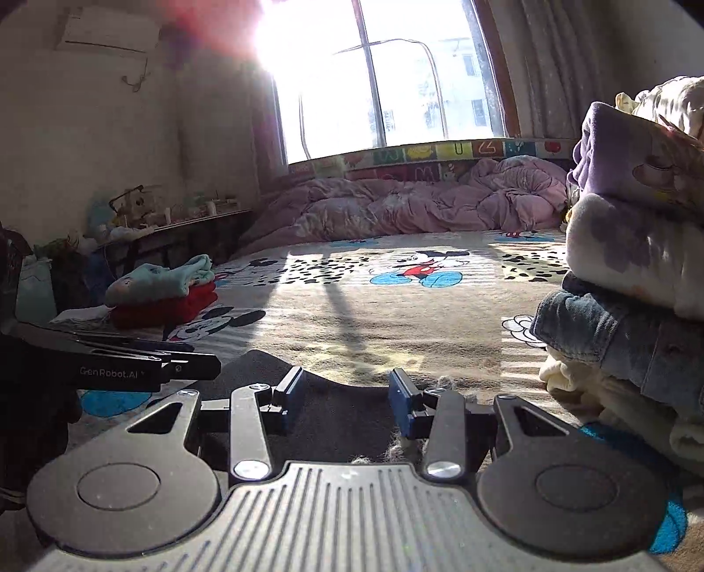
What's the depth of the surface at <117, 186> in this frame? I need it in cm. About 165.9 centimetres.
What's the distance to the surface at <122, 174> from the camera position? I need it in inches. About 66.3 inches.
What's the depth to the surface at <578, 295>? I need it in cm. About 21.7 centimetres.
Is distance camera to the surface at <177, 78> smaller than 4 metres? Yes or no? Yes.
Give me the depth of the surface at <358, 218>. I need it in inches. About 55.6 inches.
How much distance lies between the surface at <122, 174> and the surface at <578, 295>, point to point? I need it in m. About 2.373 metres.
